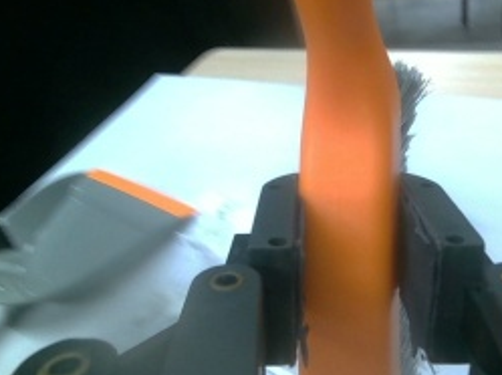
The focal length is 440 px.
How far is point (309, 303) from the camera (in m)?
0.087
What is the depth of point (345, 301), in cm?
8.6
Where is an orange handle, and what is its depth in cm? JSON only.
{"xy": [349, 234], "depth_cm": 8.6}
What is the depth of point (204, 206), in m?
0.381
